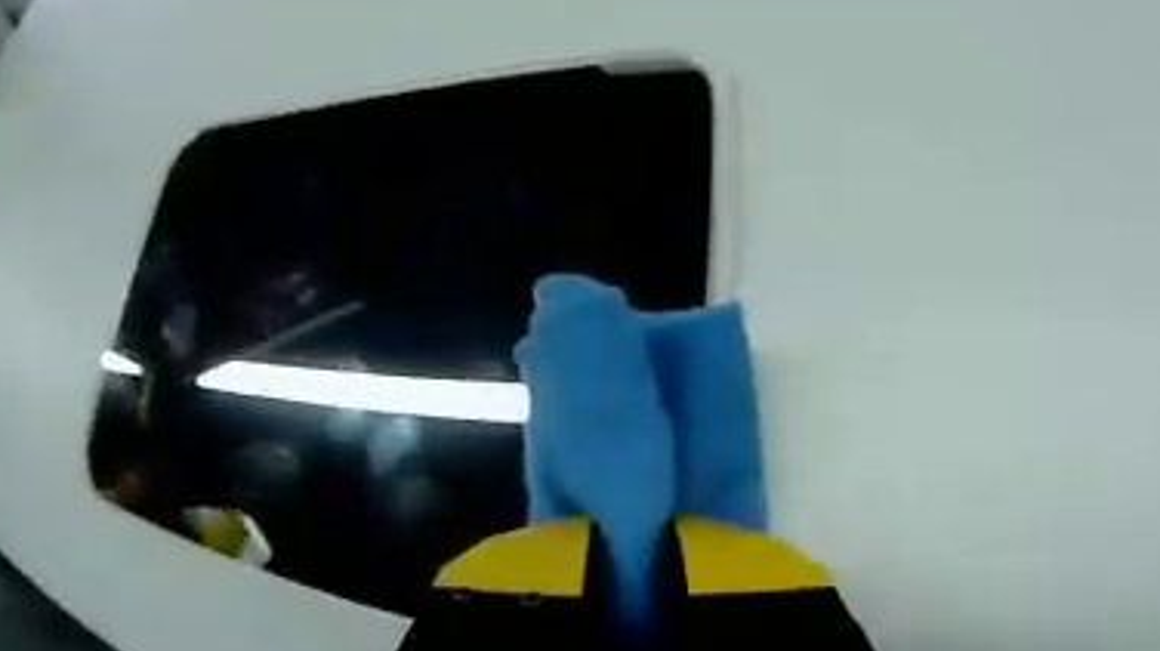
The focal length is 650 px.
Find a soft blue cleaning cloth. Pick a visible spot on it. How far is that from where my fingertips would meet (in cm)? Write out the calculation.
Where the fingertips would meet: at (654, 497), depth ≈ 12.8 cm
Soft blue cleaning cloth: at (643, 439), depth ≈ 10.6 cm
Forward = object depth - fingertip depth = 10.6 - 12.8 = -2.2 cm
Right of the fingertips ≈ -0.4 cm
Down from the fingertips ≈ -2.0 cm
Total distance = √(forward² + right² + down²) = √((-2.2)² + (-0.4)² + (-2.0)²) = 3.0 cm
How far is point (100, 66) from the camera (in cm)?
34.5
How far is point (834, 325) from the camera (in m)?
0.14
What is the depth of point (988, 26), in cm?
16.5
